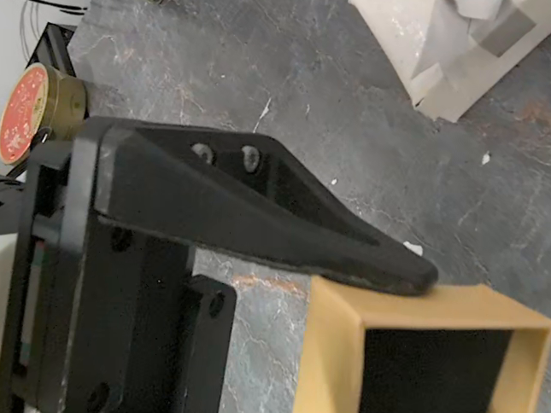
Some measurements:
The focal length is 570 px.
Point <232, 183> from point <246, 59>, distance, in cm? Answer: Roughly 27.9 cm
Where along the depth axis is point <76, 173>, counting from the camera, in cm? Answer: Roughly 14.1 cm
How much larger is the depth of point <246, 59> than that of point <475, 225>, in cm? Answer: Roughly 14.3 cm
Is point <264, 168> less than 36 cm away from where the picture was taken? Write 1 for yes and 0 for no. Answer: 1
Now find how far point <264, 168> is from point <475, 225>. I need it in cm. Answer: Roughly 13.1 cm
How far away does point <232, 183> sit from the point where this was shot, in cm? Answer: Roughly 13.7 cm
